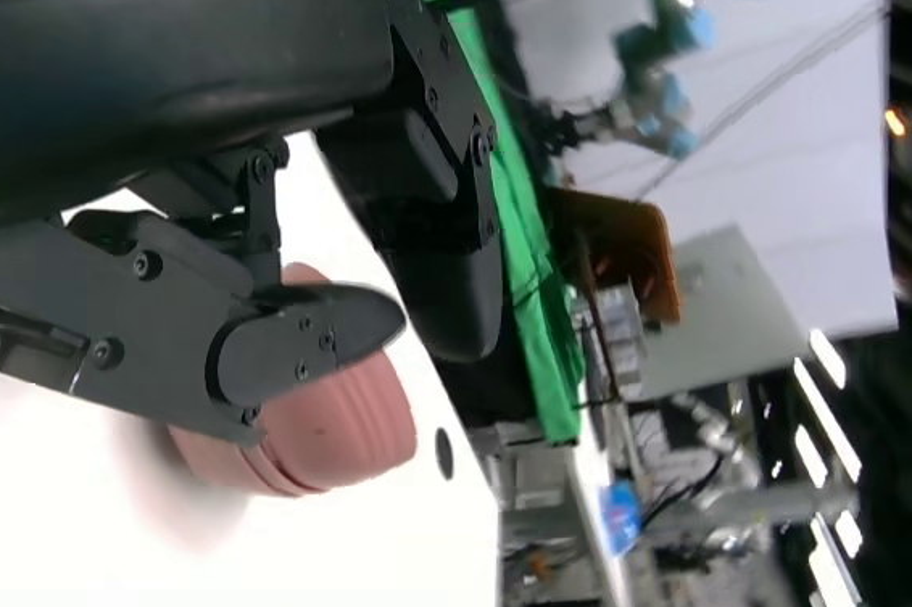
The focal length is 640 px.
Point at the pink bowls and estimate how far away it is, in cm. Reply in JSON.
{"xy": [324, 432], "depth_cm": 28.2}
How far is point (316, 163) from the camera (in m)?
0.615
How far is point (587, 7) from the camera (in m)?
1.947
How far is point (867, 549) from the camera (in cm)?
372.2
